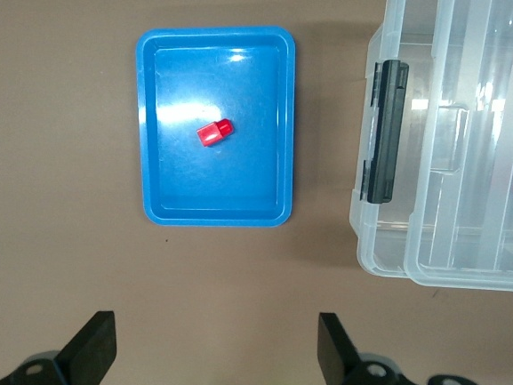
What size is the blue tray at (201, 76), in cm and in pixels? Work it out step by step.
Actual size ≈ 33.0 cm
Edges: (216, 28), (216, 225)
Apparent size = 225 − 28 = 197 px
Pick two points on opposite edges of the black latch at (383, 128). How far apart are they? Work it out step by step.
Actual size ≈ 17.8 cm
Edges: (374, 203), (393, 59)
Apparent size = √((393 − 374)² + (203 − 59)²) = 145 px
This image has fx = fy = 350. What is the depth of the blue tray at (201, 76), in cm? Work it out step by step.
Depth = focal length × actual size / apparent size = 350 × 33.0 / 197 = 58.6 cm
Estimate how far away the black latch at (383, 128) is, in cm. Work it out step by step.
Depth = focal length × actual size / apparent size = 350 × 17.8 / 145 = 43.0 cm
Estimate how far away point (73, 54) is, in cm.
60.5
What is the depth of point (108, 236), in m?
0.665
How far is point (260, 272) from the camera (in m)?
0.662
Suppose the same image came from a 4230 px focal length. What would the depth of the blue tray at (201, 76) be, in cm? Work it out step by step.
Depth = focal length × actual size / apparent size = 4230 × 33.0 / 197 = 708.6 cm
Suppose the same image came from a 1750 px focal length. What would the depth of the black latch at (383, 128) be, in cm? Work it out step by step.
Depth = focal length × actual size / apparent size = 1750 × 17.8 / 145 = 214.8 cm
